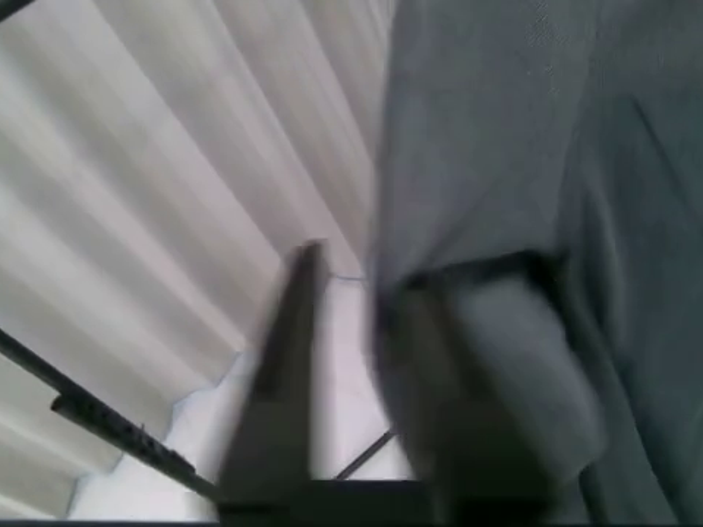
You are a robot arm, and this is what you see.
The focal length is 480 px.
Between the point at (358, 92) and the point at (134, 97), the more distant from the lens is the point at (358, 92).
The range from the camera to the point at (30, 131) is 0.9m.
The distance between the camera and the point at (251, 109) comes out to 1.2m.
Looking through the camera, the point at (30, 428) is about 1.2m away.
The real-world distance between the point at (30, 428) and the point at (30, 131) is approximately 0.8m.
